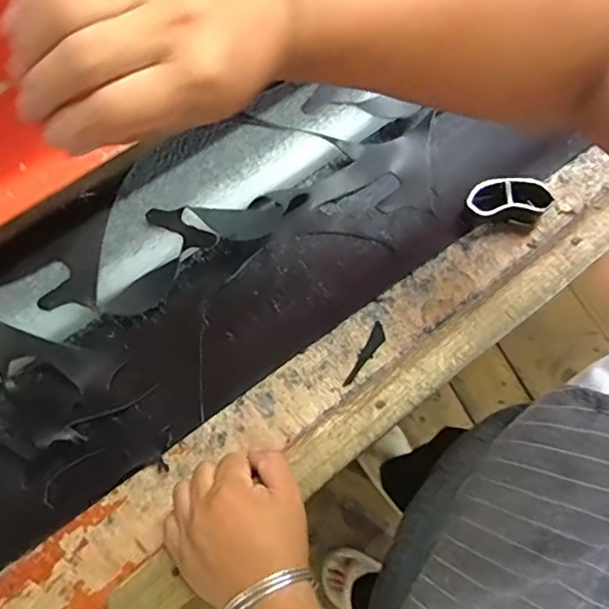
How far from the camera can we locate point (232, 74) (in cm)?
26.0

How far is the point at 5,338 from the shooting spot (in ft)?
1.587

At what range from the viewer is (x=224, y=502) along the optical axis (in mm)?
390

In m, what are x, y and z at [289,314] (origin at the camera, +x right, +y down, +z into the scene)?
(-0.014, 0.009, 0.533)

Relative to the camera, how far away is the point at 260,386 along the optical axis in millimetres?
503

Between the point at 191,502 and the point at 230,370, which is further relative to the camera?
the point at 230,370

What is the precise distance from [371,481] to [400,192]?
898 mm

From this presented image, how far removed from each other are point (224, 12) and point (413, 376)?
307 mm

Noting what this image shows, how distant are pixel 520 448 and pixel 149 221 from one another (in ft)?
1.192

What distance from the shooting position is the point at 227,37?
0.842 ft

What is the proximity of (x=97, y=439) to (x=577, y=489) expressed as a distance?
377mm

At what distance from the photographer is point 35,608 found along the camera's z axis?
449 mm

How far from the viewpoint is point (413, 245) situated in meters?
0.548

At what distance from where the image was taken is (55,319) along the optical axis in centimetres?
49.2

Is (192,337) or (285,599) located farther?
(192,337)

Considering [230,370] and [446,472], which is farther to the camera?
[446,472]

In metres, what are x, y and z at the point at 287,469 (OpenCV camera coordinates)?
(-0.013, 0.122, 0.431)

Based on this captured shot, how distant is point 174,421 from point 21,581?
0.540 feet

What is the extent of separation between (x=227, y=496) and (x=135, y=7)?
29.5 cm

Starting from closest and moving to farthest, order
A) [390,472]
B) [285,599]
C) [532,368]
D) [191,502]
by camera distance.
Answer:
1. [285,599]
2. [191,502]
3. [390,472]
4. [532,368]

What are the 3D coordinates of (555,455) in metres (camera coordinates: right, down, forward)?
(0.115, 0.069, 0.268)

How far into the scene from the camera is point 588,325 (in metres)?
1.398

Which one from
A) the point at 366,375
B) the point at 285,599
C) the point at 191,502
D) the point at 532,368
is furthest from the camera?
the point at 532,368
